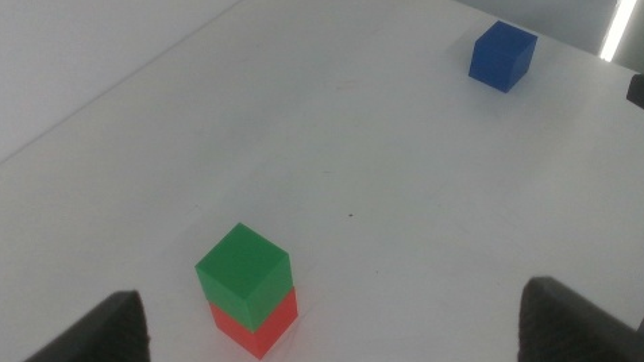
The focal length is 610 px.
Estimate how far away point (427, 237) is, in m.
0.59
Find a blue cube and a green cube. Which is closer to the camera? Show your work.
Blue cube: pixel (505, 42), depth ≈ 69.3 cm
Green cube: pixel (245, 269), depth ≈ 43.5 cm
Compare the depths: 43.5 < 69.3
Closer to the camera: green cube
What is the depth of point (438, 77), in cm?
74.2
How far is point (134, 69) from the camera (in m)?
0.72
